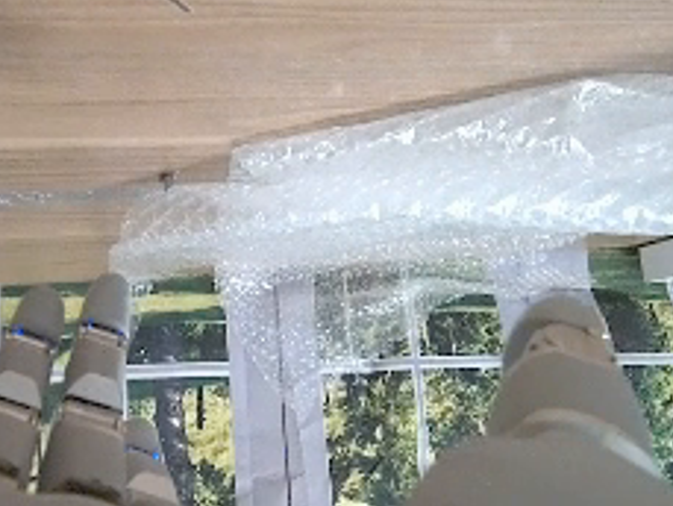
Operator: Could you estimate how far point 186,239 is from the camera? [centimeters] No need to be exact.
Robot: 37
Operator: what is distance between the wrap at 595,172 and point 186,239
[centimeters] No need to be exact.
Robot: 20
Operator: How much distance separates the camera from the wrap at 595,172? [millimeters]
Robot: 334
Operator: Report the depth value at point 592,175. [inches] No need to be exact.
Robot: 13
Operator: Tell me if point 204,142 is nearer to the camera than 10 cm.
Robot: No
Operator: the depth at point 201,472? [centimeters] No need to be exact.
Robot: 63
